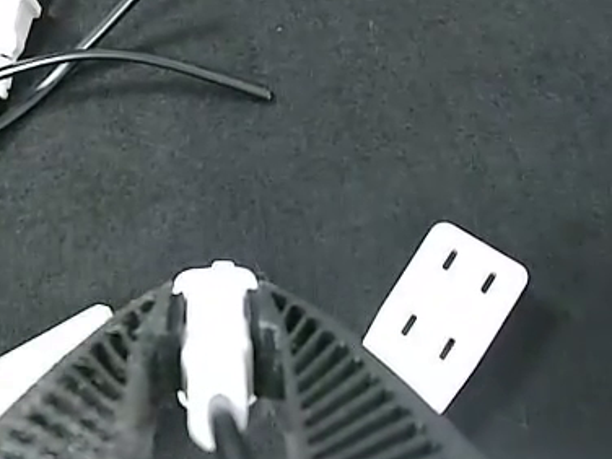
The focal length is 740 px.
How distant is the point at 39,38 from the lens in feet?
0.87

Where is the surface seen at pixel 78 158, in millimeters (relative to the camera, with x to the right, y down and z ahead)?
(-77, -24, 247)

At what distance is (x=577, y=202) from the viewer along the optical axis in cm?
23.1

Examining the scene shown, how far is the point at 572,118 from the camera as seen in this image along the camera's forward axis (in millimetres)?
241

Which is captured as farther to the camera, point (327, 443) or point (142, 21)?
point (142, 21)

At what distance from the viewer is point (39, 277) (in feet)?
0.77

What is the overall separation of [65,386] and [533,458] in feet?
0.49

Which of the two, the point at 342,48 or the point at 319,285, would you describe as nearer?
the point at 319,285

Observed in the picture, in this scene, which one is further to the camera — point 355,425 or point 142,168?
point 142,168

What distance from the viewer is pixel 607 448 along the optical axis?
20.8cm

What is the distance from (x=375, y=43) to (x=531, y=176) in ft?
0.23

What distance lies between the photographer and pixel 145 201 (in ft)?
0.79

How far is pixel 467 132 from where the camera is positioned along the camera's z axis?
0.24 meters

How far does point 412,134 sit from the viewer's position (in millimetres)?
243

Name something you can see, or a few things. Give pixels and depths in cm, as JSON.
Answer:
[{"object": "white plug", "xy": [215, 358], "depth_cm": 11.9}]

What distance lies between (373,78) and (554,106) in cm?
5.9

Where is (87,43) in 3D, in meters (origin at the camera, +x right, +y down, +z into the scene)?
(-0.077, -0.066, 0.256)

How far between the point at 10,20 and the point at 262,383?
0.616ft
